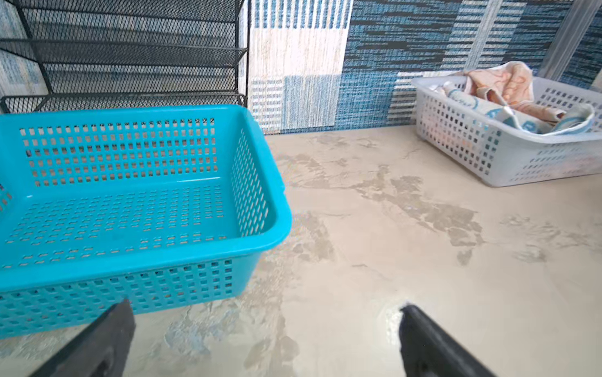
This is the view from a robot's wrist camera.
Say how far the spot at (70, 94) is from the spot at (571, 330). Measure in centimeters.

70.1 centimeters

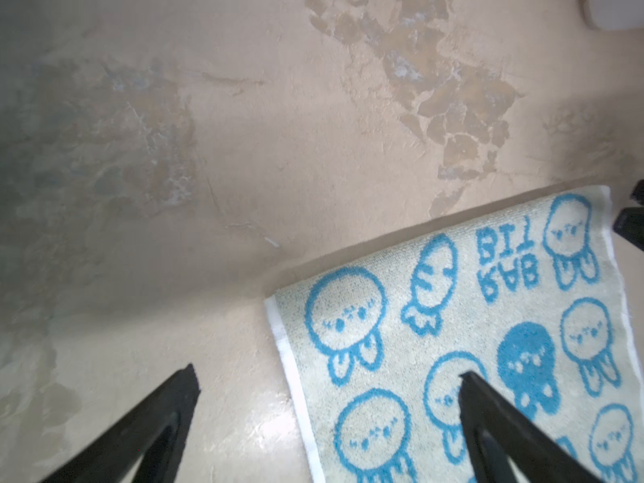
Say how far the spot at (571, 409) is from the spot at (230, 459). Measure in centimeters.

24.3 centimeters

